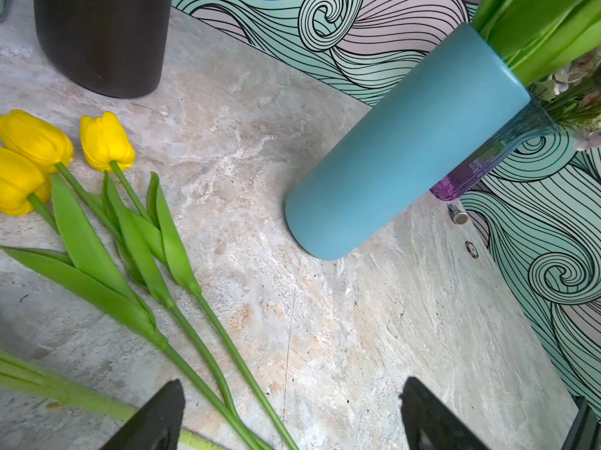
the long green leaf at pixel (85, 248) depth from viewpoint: 173 mm
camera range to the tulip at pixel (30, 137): 179 mm
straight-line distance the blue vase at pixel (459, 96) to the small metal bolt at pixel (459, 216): 511 mm
